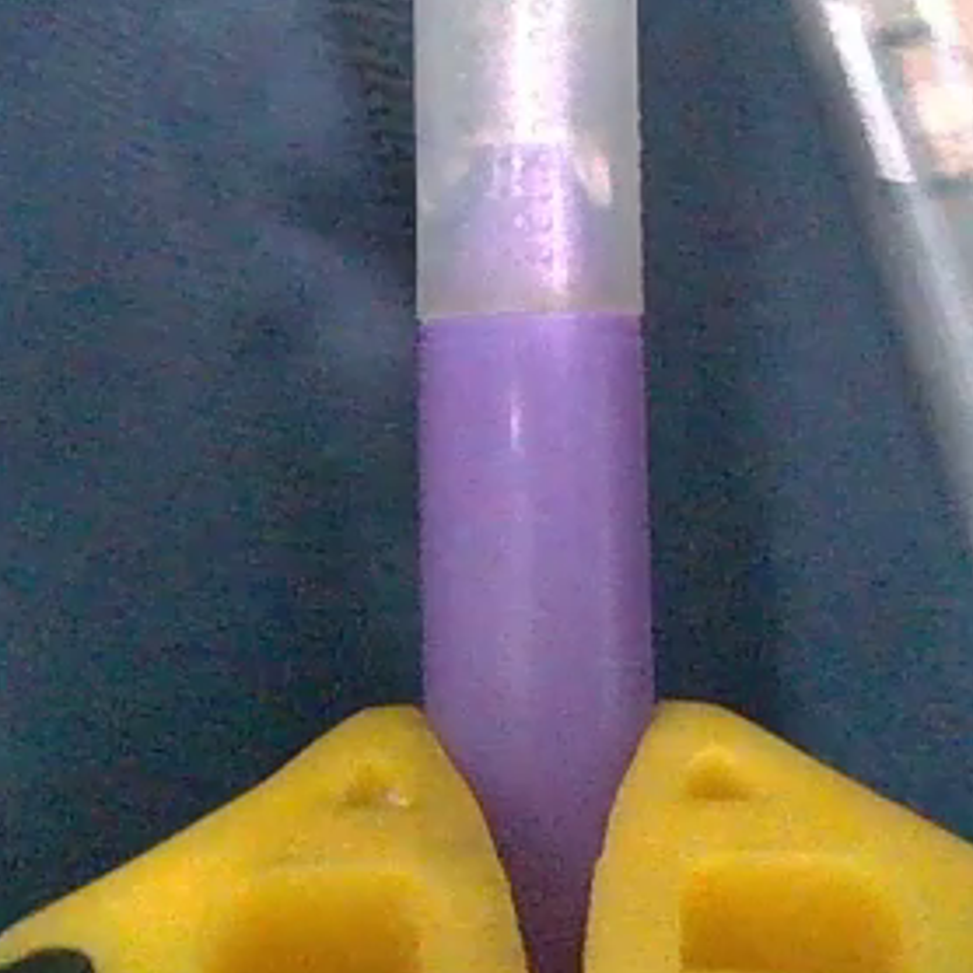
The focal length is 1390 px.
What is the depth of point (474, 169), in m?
0.090
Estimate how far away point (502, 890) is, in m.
0.067
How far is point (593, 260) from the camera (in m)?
0.089
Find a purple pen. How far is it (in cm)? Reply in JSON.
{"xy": [530, 201], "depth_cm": 8.9}
